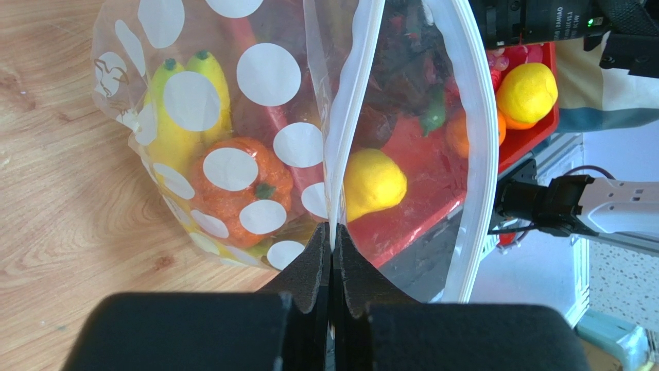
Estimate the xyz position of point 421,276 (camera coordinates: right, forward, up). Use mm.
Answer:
(132, 503, -133)

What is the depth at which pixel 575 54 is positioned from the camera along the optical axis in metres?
0.513

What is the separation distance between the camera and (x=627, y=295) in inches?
88.39

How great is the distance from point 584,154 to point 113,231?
35.35 inches

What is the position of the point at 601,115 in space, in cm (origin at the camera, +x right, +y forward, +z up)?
(43.5, 53.7, 11.9)

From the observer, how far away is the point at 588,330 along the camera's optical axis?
109.65 inches

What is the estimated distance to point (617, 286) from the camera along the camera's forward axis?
2.264 metres

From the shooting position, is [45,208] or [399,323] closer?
[399,323]

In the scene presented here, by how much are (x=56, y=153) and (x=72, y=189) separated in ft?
0.095

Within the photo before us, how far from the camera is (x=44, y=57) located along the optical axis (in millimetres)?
238

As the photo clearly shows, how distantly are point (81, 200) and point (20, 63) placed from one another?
0.104m

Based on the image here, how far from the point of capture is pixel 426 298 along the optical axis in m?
0.518

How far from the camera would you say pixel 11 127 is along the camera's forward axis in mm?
235

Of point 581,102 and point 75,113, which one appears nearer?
point 75,113

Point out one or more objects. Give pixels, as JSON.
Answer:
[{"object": "zip-top bag", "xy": [262, 73]}]

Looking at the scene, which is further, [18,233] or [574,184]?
[574,184]

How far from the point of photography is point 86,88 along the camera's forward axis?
0.832 ft

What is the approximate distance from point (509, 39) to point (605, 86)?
38.6cm
